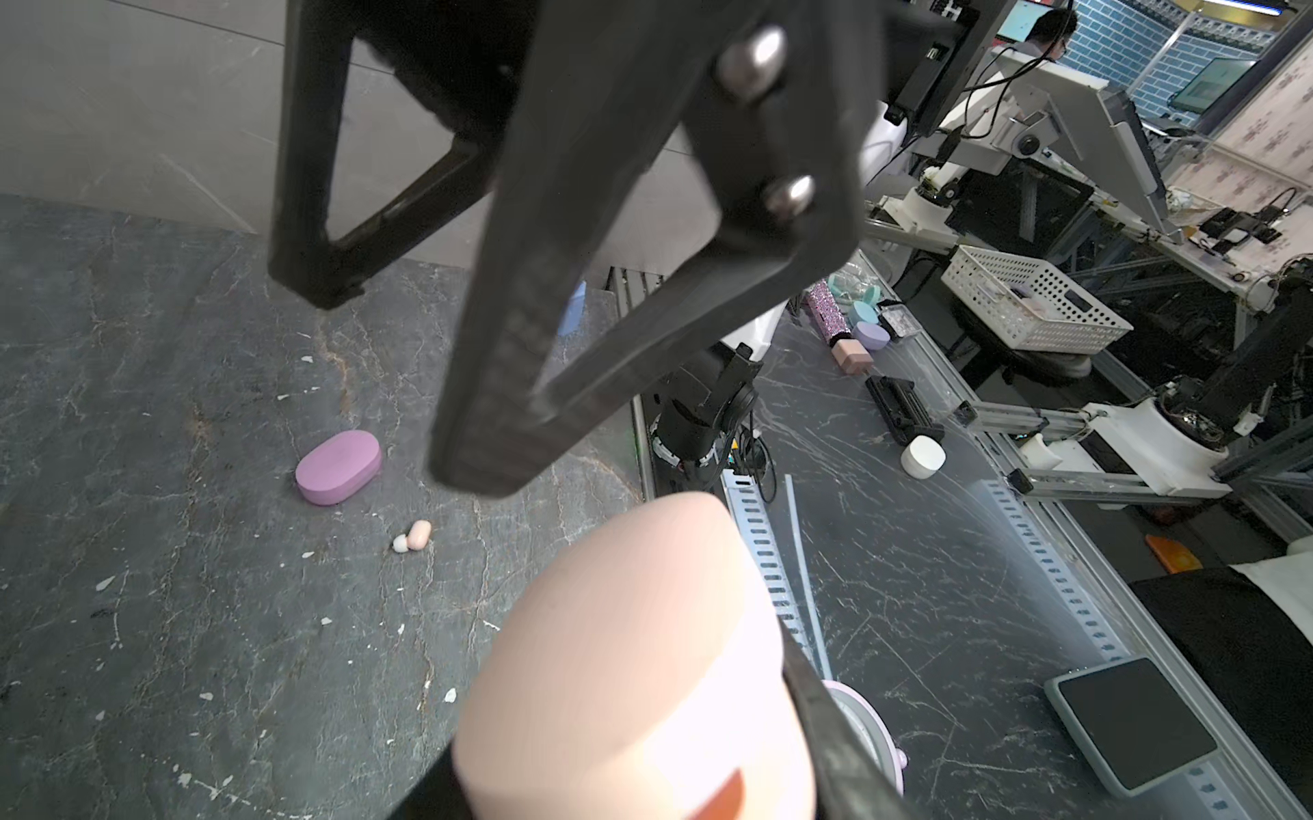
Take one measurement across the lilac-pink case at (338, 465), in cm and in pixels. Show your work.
Real size ~ 4.5 cm
Opposite edges: (323, 443), (355, 491)
Apparent size = sqrt((355 - 323)**2 + (491 - 443)**2) = 58 px
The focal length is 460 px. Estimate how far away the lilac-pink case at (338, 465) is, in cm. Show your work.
Depth = focal length * real size / apparent size = 460 * 4.5 / 58 = 35.7 cm
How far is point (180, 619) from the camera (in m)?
0.289
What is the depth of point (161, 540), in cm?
31.4
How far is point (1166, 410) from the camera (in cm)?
68.4
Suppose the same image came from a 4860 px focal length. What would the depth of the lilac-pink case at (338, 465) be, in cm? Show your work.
Depth = focal length * real size / apparent size = 4860 * 4.5 / 58 = 377.1 cm
